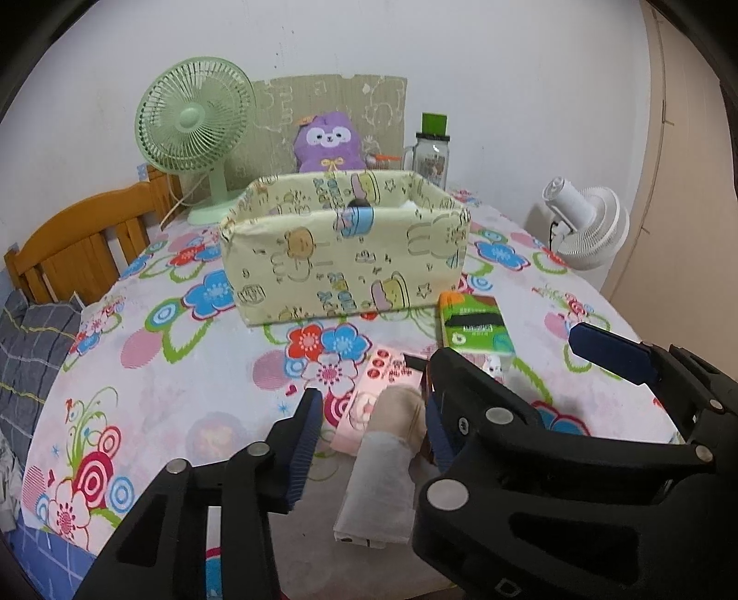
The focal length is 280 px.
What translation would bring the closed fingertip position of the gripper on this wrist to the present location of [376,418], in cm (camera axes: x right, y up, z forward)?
(0.3, -2.0, 2.5)

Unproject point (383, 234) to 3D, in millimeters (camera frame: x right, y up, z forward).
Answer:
(9, 64, 201)

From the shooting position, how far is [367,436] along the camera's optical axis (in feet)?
0.488

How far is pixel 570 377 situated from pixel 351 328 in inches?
7.82

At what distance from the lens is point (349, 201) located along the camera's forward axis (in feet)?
1.043

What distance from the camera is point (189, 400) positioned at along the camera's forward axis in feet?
0.583

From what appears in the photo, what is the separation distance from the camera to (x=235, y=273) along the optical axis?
19.4cm

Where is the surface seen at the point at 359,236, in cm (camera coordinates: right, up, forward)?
(-0.9, 6.2, 19.9)

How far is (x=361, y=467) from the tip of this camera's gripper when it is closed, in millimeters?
42

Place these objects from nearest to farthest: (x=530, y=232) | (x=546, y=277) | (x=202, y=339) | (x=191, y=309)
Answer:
(x=202, y=339) < (x=191, y=309) < (x=546, y=277) < (x=530, y=232)

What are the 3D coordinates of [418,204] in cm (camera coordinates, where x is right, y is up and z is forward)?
(5.1, 13.0, 29.1)

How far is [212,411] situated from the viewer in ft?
0.567

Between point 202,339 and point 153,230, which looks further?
point 153,230

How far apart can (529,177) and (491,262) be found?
0.610 meters

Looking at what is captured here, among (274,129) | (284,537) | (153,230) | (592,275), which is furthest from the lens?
(592,275)

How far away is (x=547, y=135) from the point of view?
605 mm

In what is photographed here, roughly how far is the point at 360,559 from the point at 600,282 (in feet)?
4.742

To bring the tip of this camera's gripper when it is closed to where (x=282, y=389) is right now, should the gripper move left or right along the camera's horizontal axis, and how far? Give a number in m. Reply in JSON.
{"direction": "left", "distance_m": 0.064}

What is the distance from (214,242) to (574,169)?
1.070 meters

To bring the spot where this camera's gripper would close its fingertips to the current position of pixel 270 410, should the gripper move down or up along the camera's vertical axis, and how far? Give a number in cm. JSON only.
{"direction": "down", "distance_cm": 2.5}

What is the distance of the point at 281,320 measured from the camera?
23.7 centimetres

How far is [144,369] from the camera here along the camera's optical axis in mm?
195

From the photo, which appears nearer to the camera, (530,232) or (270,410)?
(270,410)

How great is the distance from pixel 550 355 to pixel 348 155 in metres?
0.498

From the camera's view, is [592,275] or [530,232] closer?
[530,232]

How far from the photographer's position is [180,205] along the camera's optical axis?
541 millimetres

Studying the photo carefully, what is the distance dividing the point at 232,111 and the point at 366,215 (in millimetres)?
366
